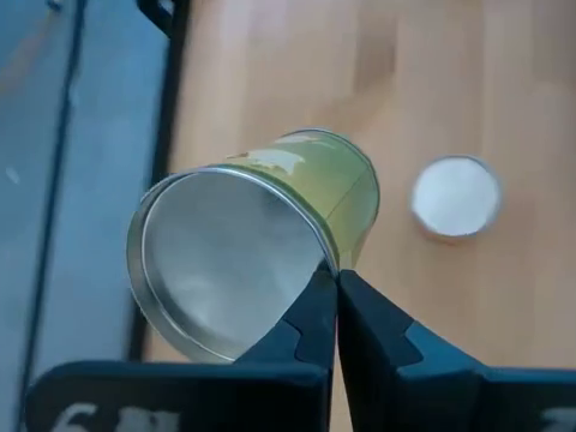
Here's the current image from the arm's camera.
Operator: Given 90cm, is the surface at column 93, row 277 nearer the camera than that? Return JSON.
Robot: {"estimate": false}
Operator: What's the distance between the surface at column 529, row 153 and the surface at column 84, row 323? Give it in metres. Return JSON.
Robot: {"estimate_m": 1.677}
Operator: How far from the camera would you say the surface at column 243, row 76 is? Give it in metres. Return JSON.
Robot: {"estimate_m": 0.504}
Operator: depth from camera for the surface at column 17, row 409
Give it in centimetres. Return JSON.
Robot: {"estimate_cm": 164.0}
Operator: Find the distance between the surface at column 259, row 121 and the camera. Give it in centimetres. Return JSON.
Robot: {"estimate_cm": 48.6}
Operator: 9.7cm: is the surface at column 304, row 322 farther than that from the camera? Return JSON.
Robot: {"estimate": false}
